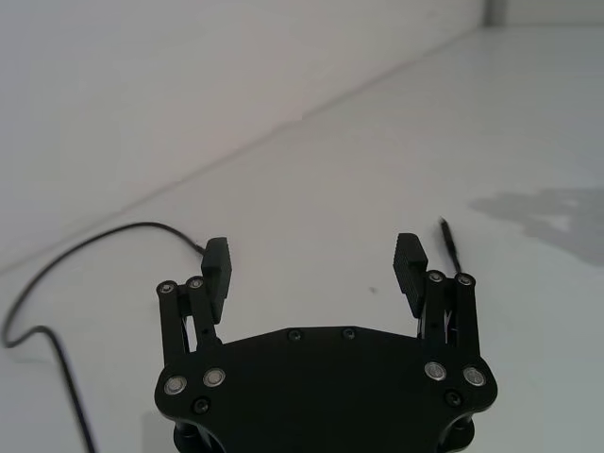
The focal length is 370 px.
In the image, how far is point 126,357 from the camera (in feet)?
0.988

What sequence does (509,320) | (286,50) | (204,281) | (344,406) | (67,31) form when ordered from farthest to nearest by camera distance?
(286,50), (67,31), (509,320), (204,281), (344,406)

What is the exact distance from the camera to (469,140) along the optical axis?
1.312 feet

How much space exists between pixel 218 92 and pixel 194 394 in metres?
0.503

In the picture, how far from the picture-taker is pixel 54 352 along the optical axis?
1.084ft

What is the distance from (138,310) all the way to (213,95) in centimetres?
32.5

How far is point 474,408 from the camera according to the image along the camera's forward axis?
0.302 ft

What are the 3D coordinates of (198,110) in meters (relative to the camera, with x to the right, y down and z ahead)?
(-0.144, -0.165, 0.523)

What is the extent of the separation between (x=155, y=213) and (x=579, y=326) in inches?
16.40

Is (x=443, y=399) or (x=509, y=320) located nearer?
(x=443, y=399)

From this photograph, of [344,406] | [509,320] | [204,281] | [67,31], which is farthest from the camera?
[67,31]

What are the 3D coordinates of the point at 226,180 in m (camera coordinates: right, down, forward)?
(-0.093, -0.059, 0.462)

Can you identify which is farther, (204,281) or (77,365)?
(77,365)

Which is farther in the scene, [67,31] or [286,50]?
[286,50]

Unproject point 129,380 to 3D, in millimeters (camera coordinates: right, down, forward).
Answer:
(-132, 117, 283)

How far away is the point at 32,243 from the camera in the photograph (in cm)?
45.1

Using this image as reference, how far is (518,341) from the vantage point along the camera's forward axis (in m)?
0.223

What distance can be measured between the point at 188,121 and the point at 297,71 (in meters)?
0.200

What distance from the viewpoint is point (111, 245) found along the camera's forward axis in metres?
0.443

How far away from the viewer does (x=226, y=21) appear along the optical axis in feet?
1.642

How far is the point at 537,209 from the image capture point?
299 millimetres

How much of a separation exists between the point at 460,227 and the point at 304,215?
142 mm

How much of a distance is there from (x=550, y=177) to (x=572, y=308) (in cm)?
14.1
